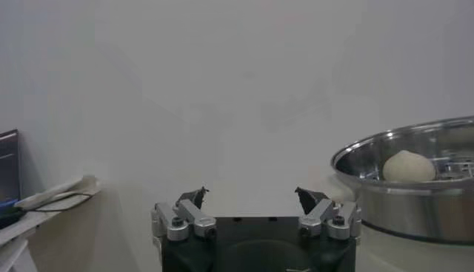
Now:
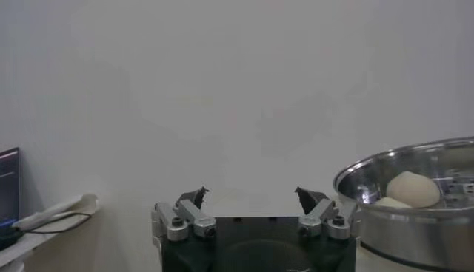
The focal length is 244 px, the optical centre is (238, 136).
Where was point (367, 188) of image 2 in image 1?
[365, 168]
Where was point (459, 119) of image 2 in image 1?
[459, 102]
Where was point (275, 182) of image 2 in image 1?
[273, 163]
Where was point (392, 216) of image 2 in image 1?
[388, 190]
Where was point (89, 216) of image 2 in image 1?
[90, 196]
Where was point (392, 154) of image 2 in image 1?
[390, 134]
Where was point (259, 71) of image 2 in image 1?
[259, 52]
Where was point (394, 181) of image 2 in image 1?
[391, 159]
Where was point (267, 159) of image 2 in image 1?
[266, 141]
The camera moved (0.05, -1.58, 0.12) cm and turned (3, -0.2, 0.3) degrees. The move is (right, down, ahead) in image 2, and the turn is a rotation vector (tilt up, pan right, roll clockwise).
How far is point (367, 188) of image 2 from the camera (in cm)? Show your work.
Match in image 1: (365, 168)
Lens distortion: small
With the camera's turn undone = (365, 168) rotated by (-3, 0.2, -0.3) degrees = (367, 180)
Disparity in y = 180 - 188 = -8 px, too small to triangulate
Estimated depth ~ 46.3 cm
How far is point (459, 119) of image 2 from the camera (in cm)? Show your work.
Match in image 1: (459, 102)
Lens distortion: small
With the camera's turn undone = (459, 102) rotated by (-3, 0.2, -0.3) degrees = (459, 114)
Disparity in y = 114 - 119 = -5 px, too small to triangulate
Estimated depth ~ 64.1 cm
